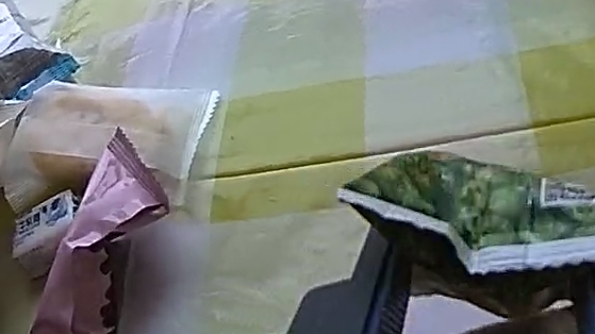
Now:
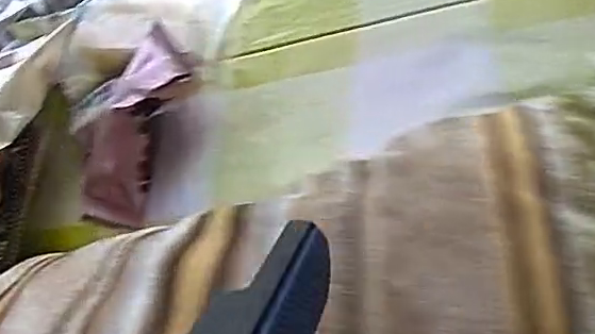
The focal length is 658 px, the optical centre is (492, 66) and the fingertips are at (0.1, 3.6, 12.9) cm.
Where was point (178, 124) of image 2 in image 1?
[147, 262]
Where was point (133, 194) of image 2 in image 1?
out of view
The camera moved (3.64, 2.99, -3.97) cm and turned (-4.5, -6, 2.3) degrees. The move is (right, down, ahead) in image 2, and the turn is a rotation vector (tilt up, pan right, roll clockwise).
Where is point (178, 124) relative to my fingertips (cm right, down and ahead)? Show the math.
In image 1: (147, 262)
Lens distortion: too large to triangulate
Estimated depth ≈ 25.2 cm
Right of the camera ≈ -13.1 cm
Down from the camera ≈ 2.4 cm
Offset = (right, down, depth) - fingertips = (-13.1, 2.4, 25.2) - (0.1, 3.6, 12.9) = (-13.2, -1.2, 12.3) cm
Between the fingers? no
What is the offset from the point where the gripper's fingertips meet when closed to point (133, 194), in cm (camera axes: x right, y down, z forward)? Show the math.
In image 1: out of view, so can't triangulate
Estimated depth ≈ 22.6 cm
Right of the camera ≈ -14.0 cm
Down from the camera ≈ 5.0 cm
Offset = (right, down, depth) - fingertips = (-14.0, 5.0, 22.6) - (0.1, 3.6, 12.9) = (-14.1, 1.4, 9.7) cm
Between the fingers? no
